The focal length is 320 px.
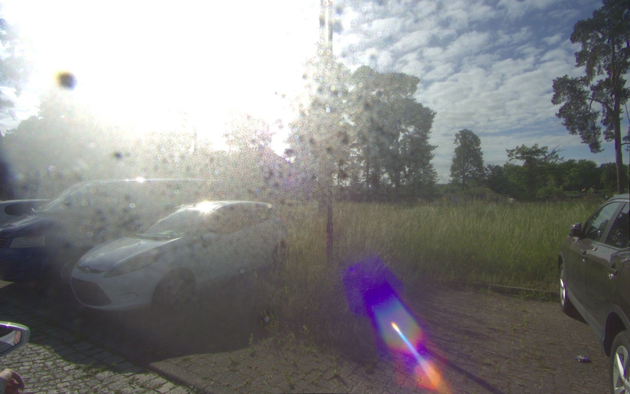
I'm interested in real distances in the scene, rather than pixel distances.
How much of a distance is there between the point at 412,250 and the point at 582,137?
139 ft

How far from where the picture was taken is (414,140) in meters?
46.0

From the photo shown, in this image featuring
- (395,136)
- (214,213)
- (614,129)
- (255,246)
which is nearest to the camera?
(214,213)

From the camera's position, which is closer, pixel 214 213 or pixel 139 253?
pixel 139 253

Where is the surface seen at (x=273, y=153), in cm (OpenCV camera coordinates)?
(-827, -936, 6331)

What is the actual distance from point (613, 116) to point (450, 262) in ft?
132

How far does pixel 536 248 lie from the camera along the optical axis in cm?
632

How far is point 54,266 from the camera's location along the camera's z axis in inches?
208

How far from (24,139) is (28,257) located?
25.4 m

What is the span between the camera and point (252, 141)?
65.2 m

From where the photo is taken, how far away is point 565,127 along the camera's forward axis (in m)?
37.4

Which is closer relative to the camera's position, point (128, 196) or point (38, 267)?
point (38, 267)

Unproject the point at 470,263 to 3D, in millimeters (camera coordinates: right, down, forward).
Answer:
(2953, 1112, 6151)

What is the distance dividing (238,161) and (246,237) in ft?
216

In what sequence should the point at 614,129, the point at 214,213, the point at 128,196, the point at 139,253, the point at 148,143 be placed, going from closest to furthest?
the point at 139,253 → the point at 214,213 → the point at 128,196 → the point at 614,129 → the point at 148,143

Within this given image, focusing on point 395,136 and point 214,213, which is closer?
point 214,213

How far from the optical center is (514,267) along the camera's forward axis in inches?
226

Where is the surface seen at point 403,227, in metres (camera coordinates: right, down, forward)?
(1.85, 0.49, 6.76)

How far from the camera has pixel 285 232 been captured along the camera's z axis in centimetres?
678

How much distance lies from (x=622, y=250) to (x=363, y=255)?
3.20 meters

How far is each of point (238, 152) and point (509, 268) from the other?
67023 millimetres

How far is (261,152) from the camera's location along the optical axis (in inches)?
2409

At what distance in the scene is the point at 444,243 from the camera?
6.72 m
